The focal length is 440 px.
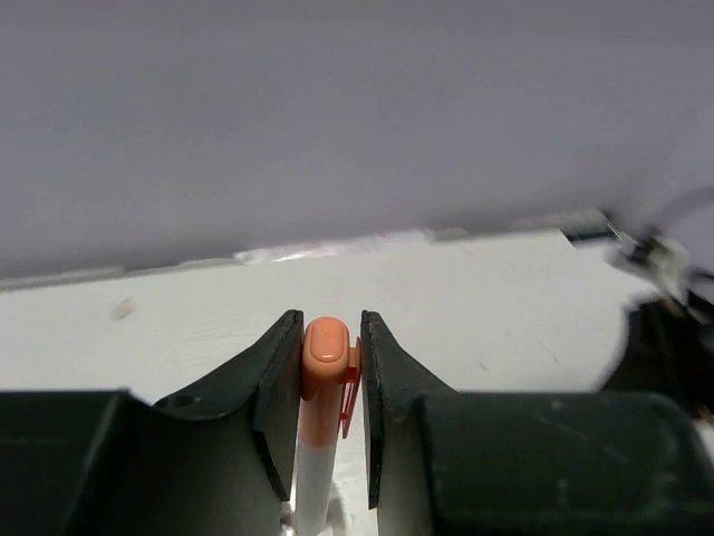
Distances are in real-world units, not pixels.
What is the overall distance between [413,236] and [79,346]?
19.50 inches

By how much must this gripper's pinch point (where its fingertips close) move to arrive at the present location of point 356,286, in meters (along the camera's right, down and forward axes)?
(0.017, 0.004, 0.482)

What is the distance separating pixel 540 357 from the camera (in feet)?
1.973

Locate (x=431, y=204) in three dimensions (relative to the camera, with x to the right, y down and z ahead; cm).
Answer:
(13.1, -10.6, 69.4)

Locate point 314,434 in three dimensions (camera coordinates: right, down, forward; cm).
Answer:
(-1.2, 5.6, 14.9)

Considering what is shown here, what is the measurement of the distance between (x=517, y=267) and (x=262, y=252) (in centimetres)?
40.4

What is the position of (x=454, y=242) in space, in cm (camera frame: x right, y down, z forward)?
(17.4, -4.8, 71.9)

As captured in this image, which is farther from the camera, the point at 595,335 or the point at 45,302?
the point at 595,335

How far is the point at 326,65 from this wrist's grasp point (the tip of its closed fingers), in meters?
0.394

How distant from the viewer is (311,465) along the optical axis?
16.5 cm

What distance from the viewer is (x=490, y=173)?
67.4 cm

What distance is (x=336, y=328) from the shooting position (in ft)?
0.451

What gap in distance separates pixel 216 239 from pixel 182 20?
11.57 inches

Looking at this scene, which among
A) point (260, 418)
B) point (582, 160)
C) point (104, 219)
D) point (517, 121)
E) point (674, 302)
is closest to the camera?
point (260, 418)

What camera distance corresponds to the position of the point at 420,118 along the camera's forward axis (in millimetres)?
554

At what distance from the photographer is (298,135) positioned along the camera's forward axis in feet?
1.717

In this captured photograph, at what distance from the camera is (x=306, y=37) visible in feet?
1.427

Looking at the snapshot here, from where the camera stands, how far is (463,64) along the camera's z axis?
51.0 centimetres

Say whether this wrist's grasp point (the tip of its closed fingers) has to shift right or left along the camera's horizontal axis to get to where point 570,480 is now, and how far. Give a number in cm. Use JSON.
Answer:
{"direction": "right", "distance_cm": 2.1}

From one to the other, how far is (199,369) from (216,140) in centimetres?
26.7

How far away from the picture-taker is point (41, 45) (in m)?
0.377

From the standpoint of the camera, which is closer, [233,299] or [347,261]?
[233,299]

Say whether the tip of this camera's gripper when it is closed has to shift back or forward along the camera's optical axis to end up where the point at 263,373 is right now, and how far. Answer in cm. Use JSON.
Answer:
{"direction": "back", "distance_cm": 5.8}

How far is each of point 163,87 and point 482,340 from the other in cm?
49.4

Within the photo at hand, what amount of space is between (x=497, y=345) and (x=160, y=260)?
487 millimetres

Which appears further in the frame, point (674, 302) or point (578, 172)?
point (578, 172)

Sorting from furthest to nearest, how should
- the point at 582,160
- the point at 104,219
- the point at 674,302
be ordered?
the point at 582,160, the point at 104,219, the point at 674,302
